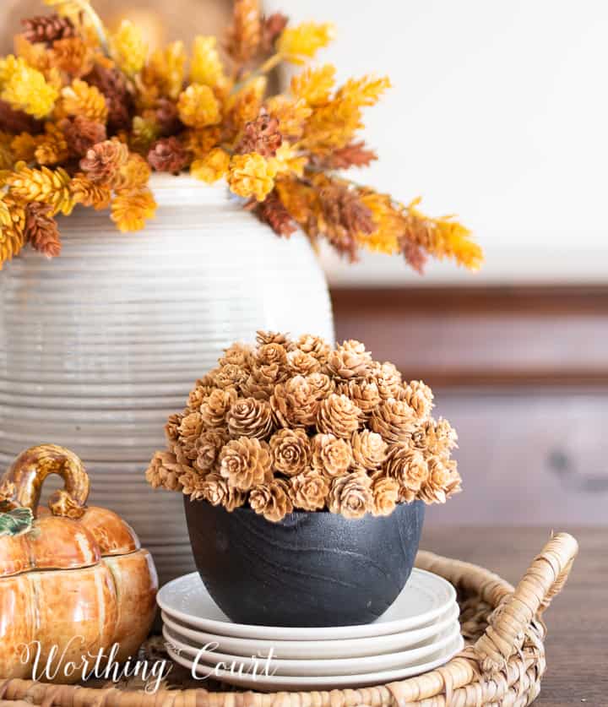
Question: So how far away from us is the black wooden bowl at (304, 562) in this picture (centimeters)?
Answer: 80.4cm

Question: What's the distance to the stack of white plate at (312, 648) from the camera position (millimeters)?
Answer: 799mm

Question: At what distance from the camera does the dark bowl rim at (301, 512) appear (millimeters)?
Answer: 795mm

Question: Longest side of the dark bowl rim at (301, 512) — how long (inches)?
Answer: 5.1in

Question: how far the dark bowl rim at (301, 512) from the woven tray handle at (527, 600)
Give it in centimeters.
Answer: 14.0cm

